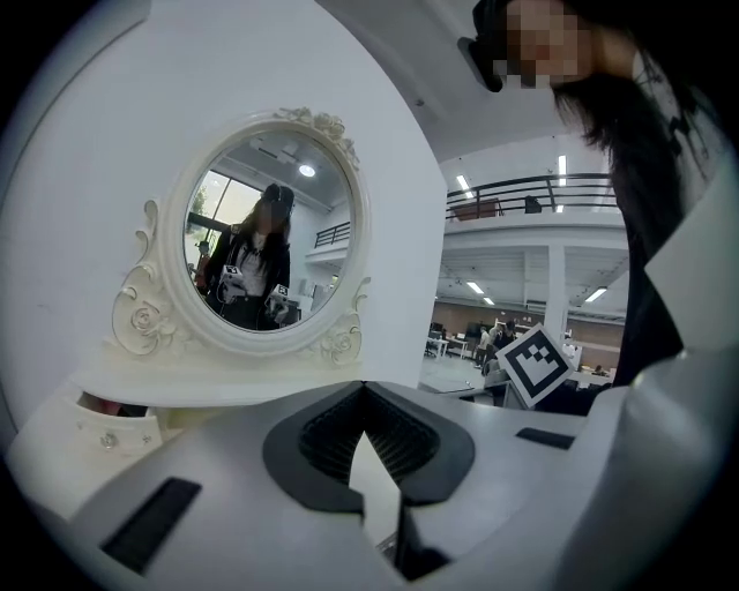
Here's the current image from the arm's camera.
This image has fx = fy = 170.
Need depth of pixel [407, 257] from the camera. A rough figure will do. Tell me briefly. Somewhere near 73 centimetres.
How far from the camera would you say pixel [519, 272] is? A rough figure will do. Tell me briefly. Estimated at 285 centimetres.
Looking at this photo, what's the depth of pixel [320, 271]? A rough figure will do. Tell me briefly. 49 centimetres from the camera.
